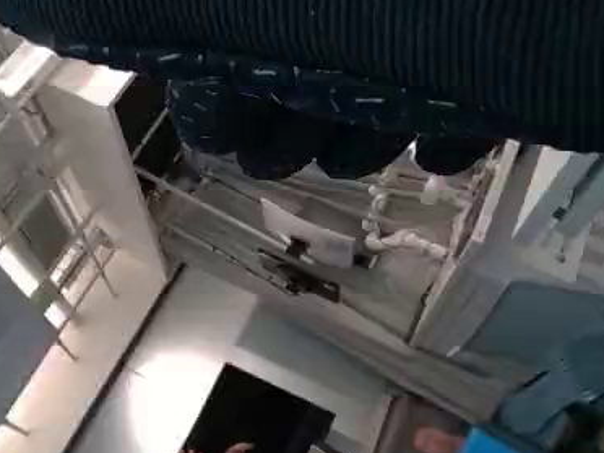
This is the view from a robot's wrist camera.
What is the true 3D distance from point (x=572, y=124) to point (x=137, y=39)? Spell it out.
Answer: five centimetres
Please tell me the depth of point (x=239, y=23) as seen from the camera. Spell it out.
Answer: eight centimetres
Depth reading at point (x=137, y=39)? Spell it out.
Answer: eight centimetres
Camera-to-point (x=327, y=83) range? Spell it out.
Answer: eight centimetres
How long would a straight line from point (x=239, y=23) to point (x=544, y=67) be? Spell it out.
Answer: three centimetres
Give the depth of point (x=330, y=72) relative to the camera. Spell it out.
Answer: eight centimetres
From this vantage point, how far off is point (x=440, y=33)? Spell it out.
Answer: seven centimetres
